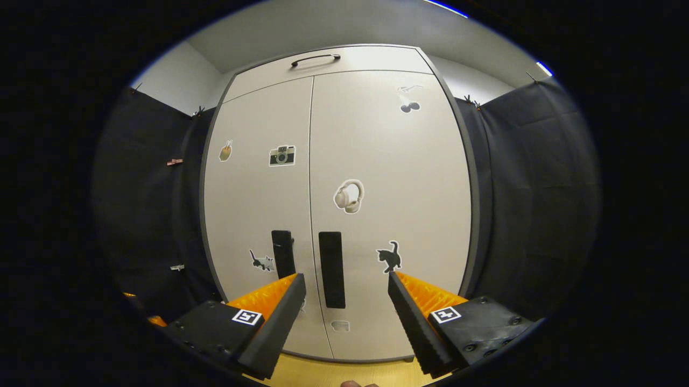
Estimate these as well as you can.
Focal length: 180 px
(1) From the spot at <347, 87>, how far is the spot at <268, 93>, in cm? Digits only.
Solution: 16.9
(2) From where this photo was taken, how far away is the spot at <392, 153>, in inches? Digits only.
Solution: 9.6
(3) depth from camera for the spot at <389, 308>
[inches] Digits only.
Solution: 9.3
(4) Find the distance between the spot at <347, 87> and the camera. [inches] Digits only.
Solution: 10.1
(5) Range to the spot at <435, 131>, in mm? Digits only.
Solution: 234
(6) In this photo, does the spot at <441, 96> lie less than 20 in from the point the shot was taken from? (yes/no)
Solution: Yes.
